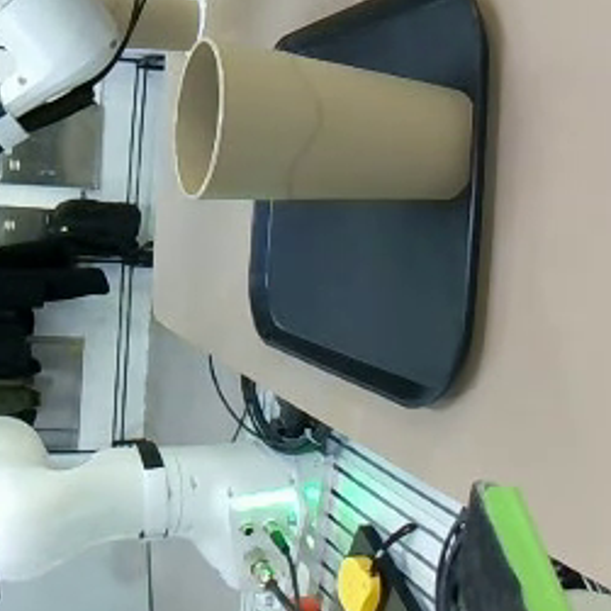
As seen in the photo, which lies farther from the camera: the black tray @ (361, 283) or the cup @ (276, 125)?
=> black tray
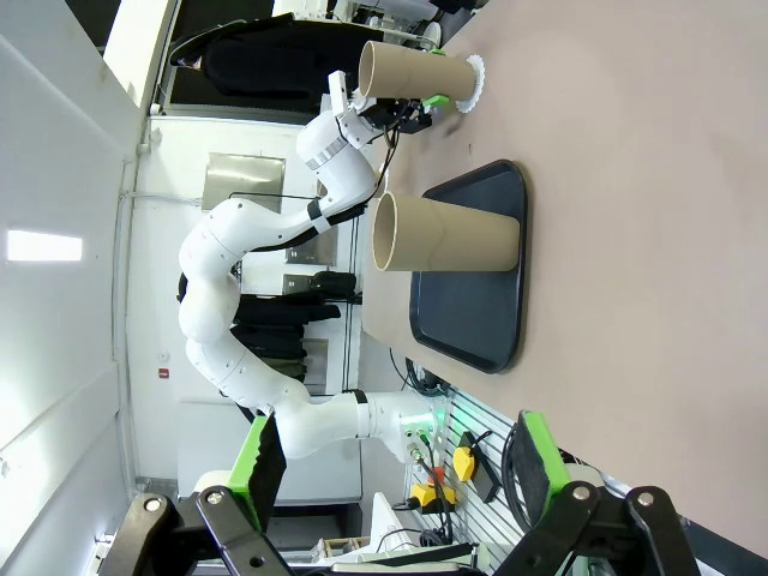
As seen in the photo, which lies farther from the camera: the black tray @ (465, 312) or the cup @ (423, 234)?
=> black tray
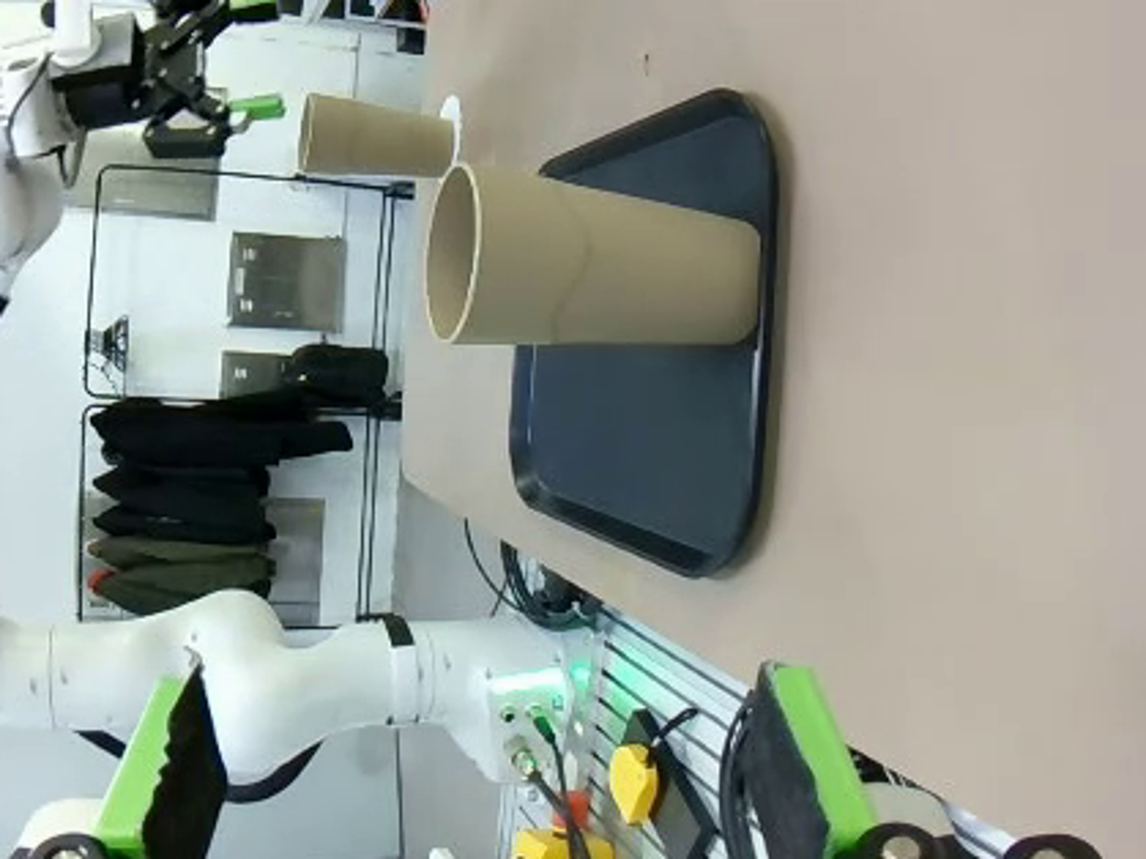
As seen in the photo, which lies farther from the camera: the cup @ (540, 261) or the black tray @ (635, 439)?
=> black tray
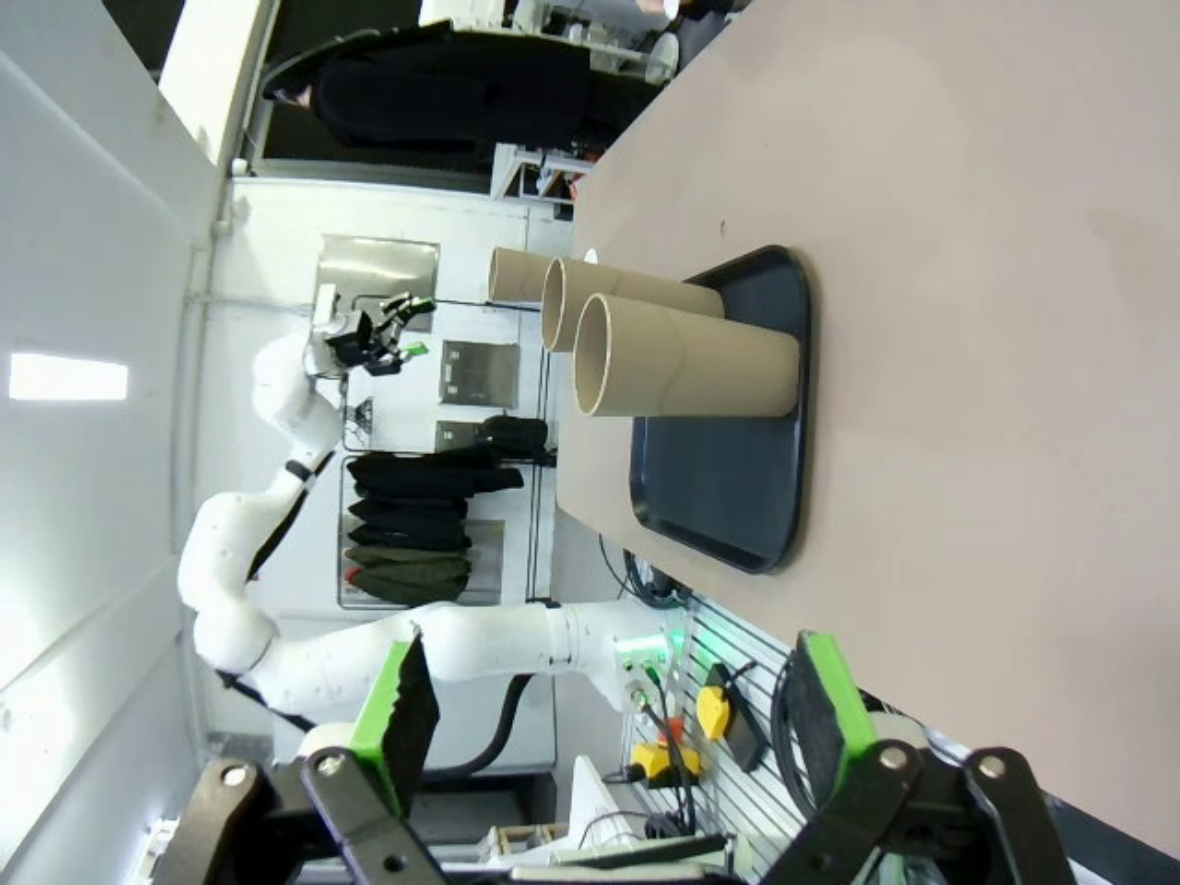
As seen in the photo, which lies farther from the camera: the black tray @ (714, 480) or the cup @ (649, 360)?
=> black tray
